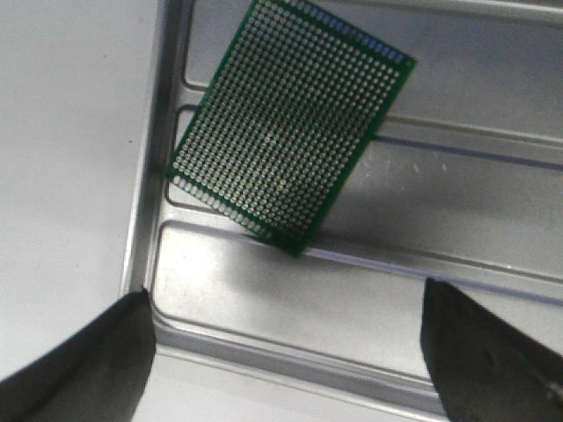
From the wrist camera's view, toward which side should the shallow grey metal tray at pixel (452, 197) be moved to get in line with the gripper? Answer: Left.
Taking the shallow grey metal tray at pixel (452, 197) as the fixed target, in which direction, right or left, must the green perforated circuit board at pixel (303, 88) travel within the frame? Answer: Right.
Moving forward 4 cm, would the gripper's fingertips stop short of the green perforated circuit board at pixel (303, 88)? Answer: Yes.
